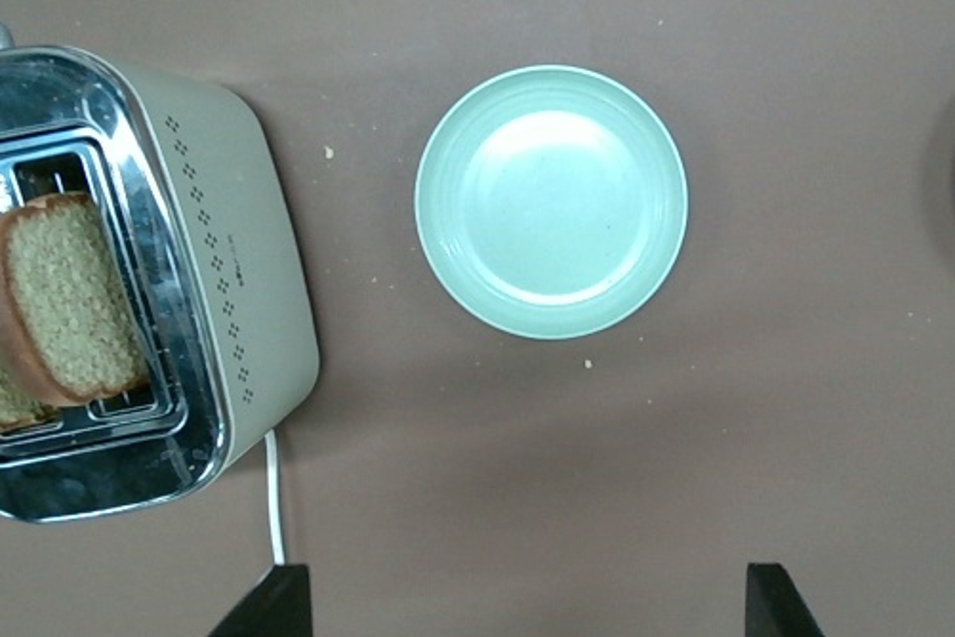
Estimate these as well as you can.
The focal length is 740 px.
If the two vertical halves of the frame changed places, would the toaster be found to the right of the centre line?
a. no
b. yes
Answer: b.
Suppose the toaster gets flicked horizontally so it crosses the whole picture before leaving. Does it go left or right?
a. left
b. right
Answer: b.
